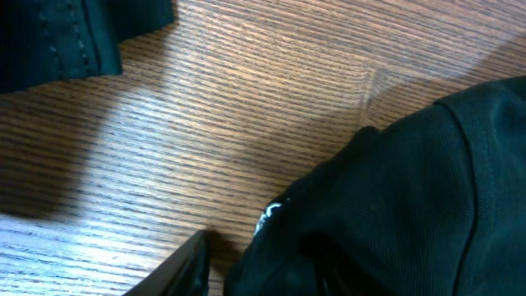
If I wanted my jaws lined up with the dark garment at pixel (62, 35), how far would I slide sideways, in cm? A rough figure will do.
left 5 cm
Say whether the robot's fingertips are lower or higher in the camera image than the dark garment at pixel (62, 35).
lower
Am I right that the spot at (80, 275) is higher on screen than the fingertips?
no
